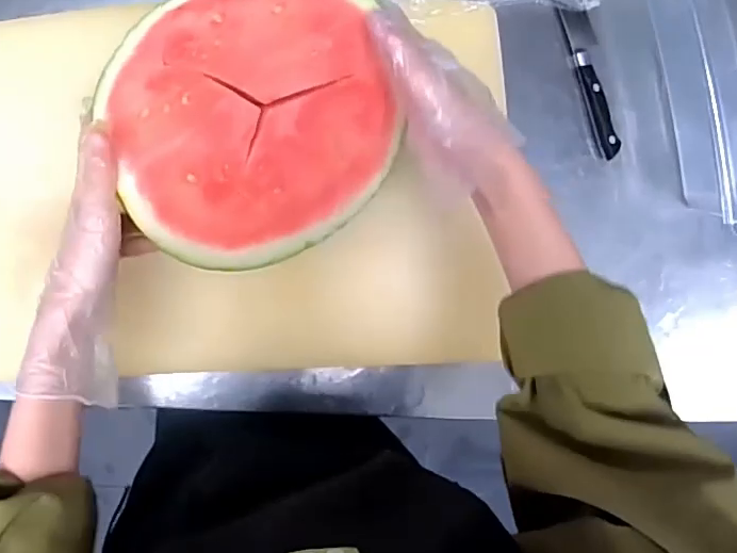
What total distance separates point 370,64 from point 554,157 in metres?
0.244

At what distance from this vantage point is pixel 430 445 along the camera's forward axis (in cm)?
146.5

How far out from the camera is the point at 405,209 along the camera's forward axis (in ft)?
1.648

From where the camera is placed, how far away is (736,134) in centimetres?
63.7

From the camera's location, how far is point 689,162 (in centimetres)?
62.1

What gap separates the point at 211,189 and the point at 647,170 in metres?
0.440

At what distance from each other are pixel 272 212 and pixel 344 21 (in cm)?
13.8

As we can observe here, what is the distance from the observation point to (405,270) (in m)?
0.520

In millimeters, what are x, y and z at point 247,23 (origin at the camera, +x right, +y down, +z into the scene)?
(-70, -165, 401)

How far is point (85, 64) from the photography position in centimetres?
46.9

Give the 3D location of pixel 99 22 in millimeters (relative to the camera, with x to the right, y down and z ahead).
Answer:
(-206, -215, 478)

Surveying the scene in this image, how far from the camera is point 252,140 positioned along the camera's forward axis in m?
0.404

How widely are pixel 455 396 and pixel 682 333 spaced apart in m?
0.264

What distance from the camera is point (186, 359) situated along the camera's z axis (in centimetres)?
53.1

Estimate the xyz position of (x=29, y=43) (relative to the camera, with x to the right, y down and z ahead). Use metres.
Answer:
(-0.261, -0.199, 0.460)

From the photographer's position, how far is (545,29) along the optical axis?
576mm
